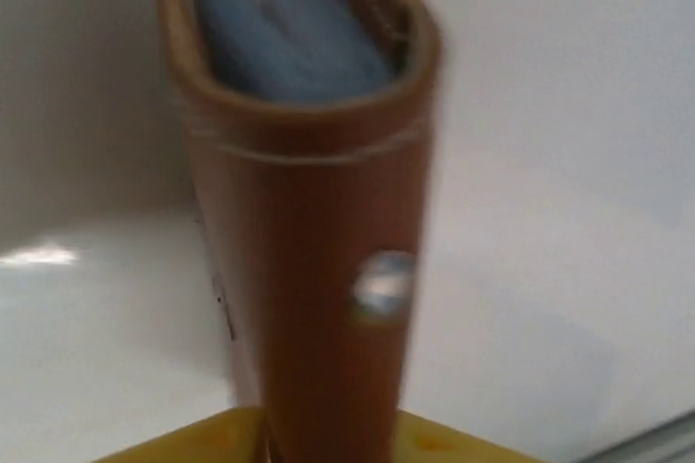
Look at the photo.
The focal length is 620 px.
Identify whether the end effector should move up or down in the wrist image to point at the brown leather card holder at (327, 221). Answer in a sentence.

For pointing at the brown leather card holder at (327, 221), the required shift in the wrist image is up.

